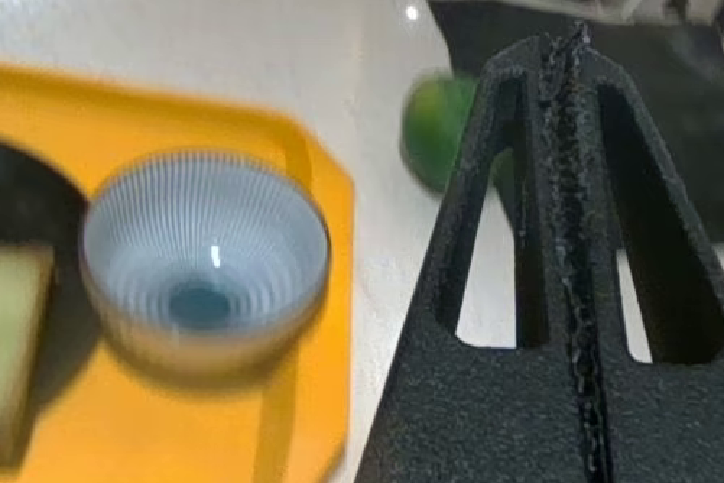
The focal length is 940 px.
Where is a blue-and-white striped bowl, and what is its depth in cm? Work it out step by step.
Position in the image: (203, 224)
Opposite edges: (205, 154), (205, 375)
Size in pixels = 375 - 154 = 221 px
True size ~ 11.3 cm
Distance = focal length * true size / size in pixels = 940 * 11.3 / 221 = 48.1 cm
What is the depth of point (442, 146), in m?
0.578
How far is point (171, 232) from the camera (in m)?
0.477
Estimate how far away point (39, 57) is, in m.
0.589
